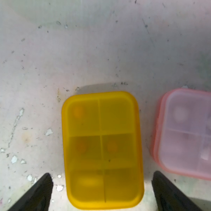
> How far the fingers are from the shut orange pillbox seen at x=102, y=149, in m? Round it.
0.02 meters
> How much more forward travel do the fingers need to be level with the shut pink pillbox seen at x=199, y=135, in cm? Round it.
2 centimeters
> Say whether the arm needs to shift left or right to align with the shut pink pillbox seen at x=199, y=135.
Right
